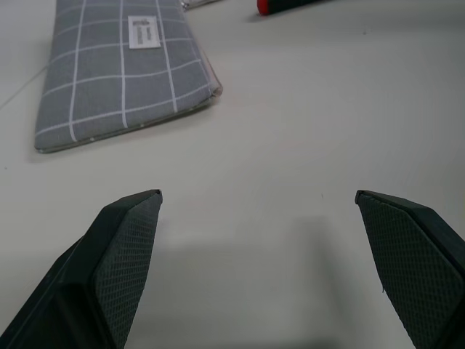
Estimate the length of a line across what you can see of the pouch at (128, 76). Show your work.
Real span ≈ 12.9 cm
Endpoints: (46, 76), (216, 76)
Span in pixels = 216 - 46 = 170 px
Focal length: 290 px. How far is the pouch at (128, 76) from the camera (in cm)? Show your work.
Distance from the camera = focal length × real span / span in pixels = 290 × 12.9 / 170 = 22.0 cm
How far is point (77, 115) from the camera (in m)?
0.182
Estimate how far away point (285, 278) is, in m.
0.115
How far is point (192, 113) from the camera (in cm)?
19.2
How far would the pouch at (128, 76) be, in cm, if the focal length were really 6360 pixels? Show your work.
Distance from the camera = focal length × real span / span in pixels = 6360 × 12.9 / 170 = 482.6 cm
